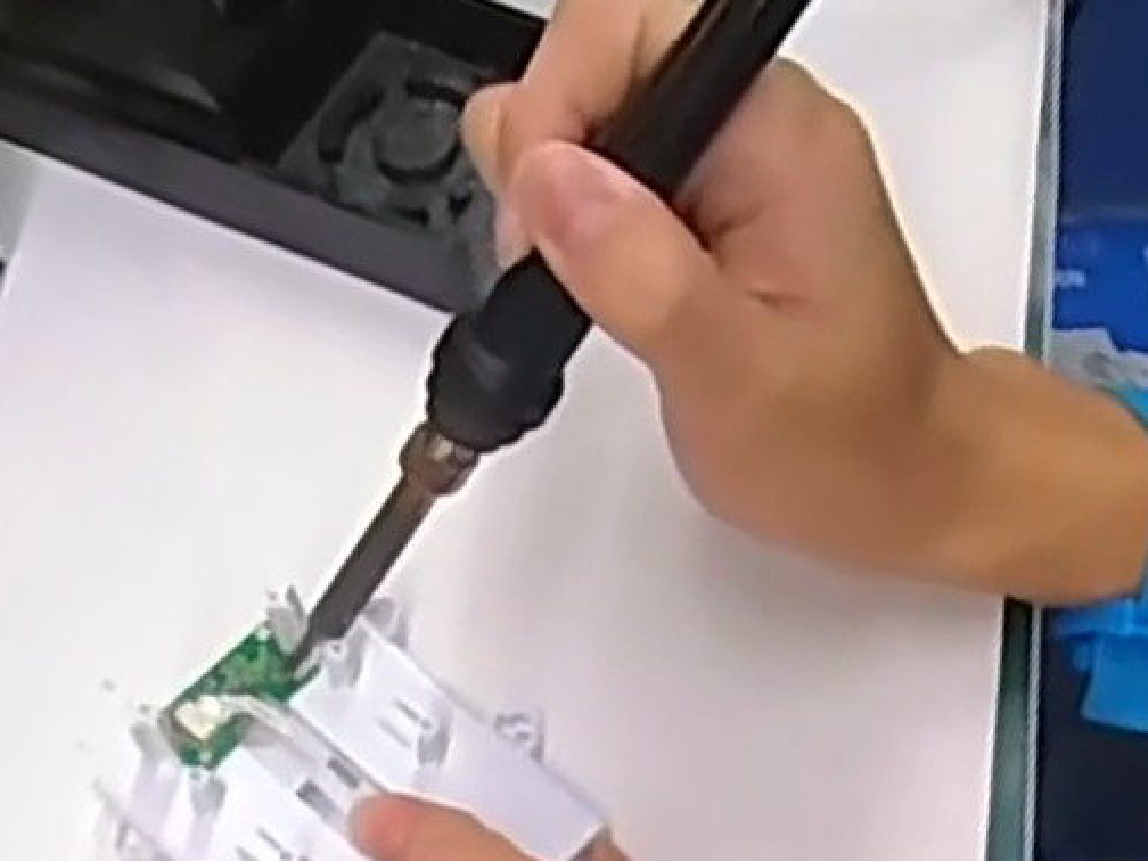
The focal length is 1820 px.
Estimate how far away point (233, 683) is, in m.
0.35
